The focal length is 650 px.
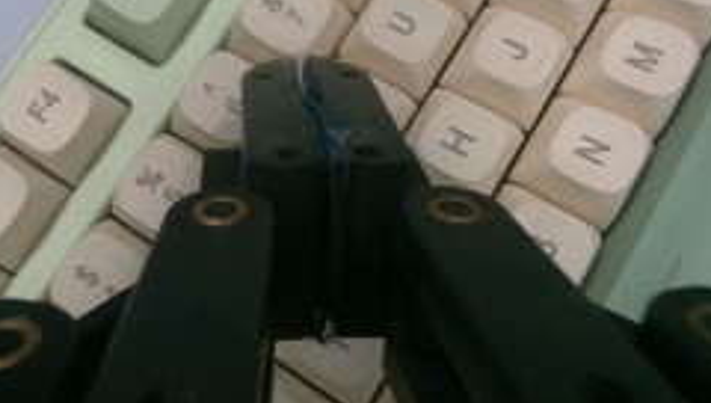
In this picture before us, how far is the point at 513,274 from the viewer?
0.070 meters

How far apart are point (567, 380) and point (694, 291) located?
0.023m

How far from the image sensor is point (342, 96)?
0.094 meters

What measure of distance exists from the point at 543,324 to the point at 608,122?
58 millimetres

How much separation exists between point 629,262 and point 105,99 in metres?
0.092

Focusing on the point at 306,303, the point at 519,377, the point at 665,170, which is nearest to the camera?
the point at 519,377

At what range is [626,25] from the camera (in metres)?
0.115

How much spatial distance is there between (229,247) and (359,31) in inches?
2.29

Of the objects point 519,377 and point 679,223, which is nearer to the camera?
point 519,377

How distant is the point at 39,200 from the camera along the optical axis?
10.7 cm

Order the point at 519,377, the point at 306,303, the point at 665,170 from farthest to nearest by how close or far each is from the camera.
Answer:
the point at 665,170, the point at 306,303, the point at 519,377

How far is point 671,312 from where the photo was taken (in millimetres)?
70

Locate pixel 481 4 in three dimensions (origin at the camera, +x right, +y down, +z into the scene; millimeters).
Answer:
(23, -37, 122)

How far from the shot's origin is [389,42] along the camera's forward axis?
0.114 metres

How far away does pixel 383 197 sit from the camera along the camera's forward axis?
0.275 feet

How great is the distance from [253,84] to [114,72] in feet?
0.115

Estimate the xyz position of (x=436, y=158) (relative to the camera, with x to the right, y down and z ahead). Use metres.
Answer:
(0.013, -0.007, 0.110)

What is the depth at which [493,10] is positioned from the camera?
0.118 m

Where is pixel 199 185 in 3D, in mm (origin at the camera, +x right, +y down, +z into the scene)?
(-24, -3, 97)

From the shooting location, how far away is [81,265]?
0.338 feet

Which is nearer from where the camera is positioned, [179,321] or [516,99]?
[179,321]

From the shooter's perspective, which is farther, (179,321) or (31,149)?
(31,149)

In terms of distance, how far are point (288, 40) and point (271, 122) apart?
2.9 centimetres
